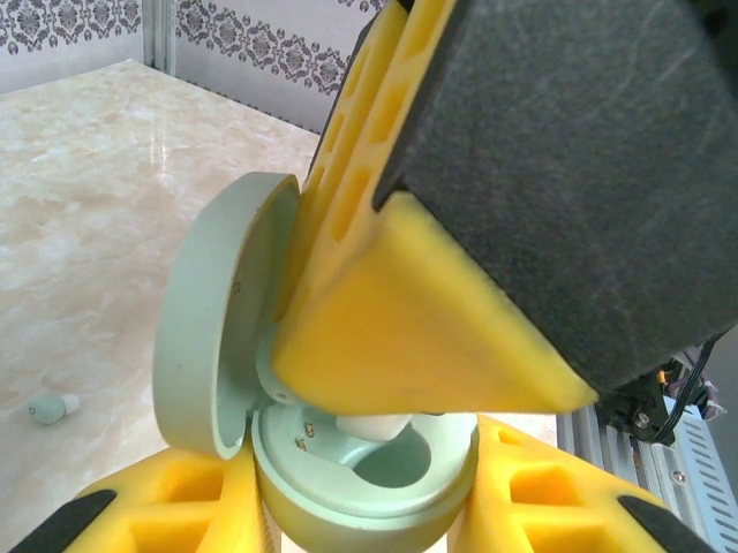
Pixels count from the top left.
- What's the depth of the mint green charging case at column 346, row 484 in this frame? In centimetres, please. No need to be exact.
- about 7 cm
- Estimate how far the mint green charging case at column 346, row 484 lies from the point at column 99, row 126 in the physical scene. In centimetres, please. No need to be exact.
- about 62 cm
- Which sits in front relative to the camera, the point at column 269, row 100 or the point at column 162, row 477?
- the point at column 162, row 477
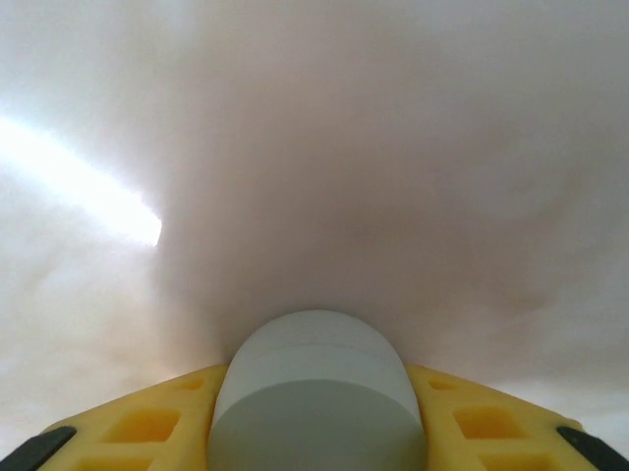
- What's the depth of the mint-green oval plastic charging case at column 314, row 393 in this frame? In centimetres, please. No need to be exact.
- about 6 cm
- Estimate how far the point at column 110, row 119 lies from the mint-green oval plastic charging case at column 314, row 393 in the physical scene. In centimetres, please. No need to be exact.
- about 6 cm
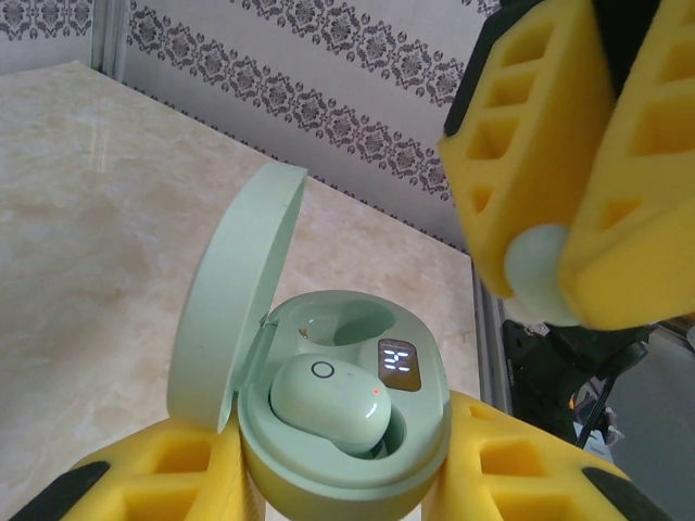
- What's the depth of the mint green charging case at column 418, row 461 in this frame? In centimetres, please. No need to be exact.
- about 7 cm
- Estimate how far the point at column 149, row 226 lies from the mint green charging case at column 418, row 461 in the physical scene. In centimetres, please. No need to be exact.
- about 44 cm
